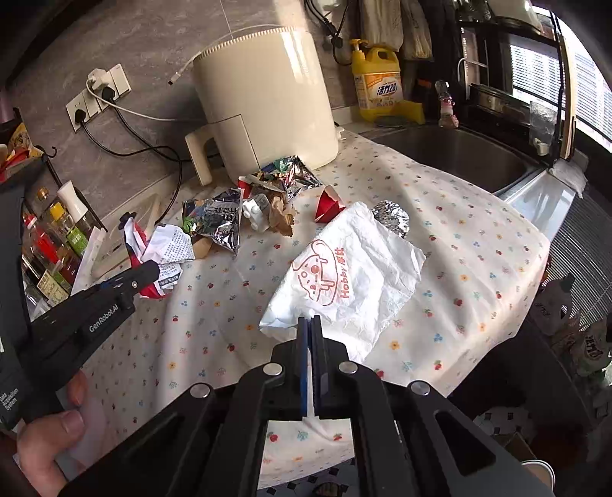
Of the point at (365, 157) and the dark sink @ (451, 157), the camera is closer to the point at (365, 157).
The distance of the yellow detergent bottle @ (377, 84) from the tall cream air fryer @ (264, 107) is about 39.0 centimetres.
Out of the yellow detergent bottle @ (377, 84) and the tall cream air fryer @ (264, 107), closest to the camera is the tall cream air fryer.
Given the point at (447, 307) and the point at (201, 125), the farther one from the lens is the point at (201, 125).
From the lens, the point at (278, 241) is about 27.4 centimetres away.
